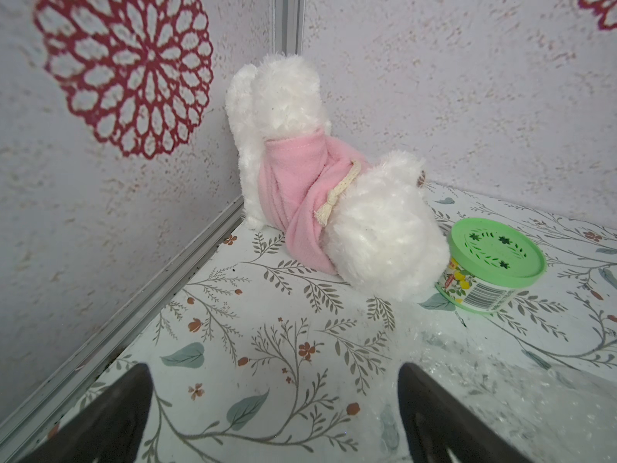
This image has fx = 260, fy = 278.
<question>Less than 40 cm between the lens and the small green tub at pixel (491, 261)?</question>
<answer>yes</answer>
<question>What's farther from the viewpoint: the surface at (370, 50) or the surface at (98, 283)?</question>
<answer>the surface at (370, 50)</answer>
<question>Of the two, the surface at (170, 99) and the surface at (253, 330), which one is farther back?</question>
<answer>the surface at (170, 99)</answer>
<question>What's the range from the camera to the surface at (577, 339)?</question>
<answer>23.2 cm</answer>
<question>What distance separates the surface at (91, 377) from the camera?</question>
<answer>18.4 cm</answer>
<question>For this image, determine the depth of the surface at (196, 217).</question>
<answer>33.4 cm</answer>
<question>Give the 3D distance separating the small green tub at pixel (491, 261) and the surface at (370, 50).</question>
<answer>30.9 cm</answer>
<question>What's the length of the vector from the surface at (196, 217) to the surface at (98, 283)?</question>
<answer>13.1 cm</answer>
